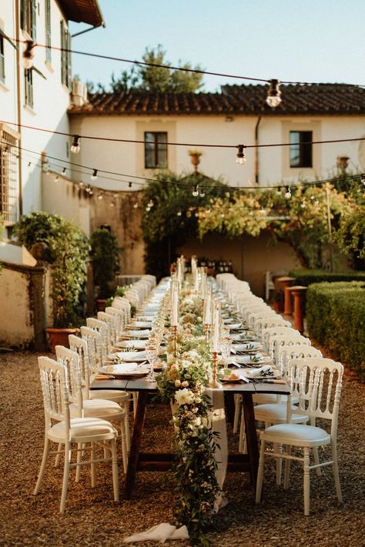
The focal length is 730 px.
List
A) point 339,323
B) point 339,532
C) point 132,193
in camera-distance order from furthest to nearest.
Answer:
1. point 132,193
2. point 339,323
3. point 339,532

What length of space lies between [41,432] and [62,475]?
1.29 meters

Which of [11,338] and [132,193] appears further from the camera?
[132,193]

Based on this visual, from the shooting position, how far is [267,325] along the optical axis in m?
8.04

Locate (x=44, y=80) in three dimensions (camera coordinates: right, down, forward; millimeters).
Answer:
(-3136, -4385, 16625)

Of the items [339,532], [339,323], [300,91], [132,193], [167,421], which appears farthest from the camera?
[300,91]

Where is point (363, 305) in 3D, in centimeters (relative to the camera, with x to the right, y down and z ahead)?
(226, 40, 914)

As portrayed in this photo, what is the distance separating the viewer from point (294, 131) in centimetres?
2167

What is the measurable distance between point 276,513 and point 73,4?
16.7 m

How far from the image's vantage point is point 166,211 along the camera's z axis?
19.0 m

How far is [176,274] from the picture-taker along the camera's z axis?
12.2m

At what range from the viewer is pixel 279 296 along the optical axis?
17766 mm

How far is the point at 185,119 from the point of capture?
21250 millimetres

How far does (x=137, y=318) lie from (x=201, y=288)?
74.6 inches

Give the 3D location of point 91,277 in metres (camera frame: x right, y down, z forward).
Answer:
(-2.06, 0.09, 16.52)

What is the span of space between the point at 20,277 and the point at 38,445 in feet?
18.4

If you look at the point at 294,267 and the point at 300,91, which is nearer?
the point at 294,267

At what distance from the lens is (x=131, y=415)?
304 inches

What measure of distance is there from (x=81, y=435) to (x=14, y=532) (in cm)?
81

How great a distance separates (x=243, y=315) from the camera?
32.4ft

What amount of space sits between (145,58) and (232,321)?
31301mm

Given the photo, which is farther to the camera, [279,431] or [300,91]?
[300,91]

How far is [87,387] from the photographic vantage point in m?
6.25
